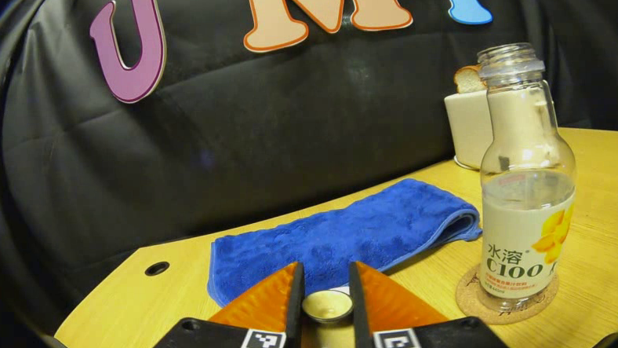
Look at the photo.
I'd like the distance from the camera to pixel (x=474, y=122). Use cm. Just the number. 35.0
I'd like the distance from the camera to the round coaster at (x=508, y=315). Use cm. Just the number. 10.6
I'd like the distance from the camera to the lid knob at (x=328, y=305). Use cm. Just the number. 10.7
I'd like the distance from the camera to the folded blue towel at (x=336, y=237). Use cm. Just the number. 26.6
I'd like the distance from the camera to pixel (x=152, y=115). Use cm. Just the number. 39.8
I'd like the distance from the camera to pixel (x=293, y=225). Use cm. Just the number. 32.6
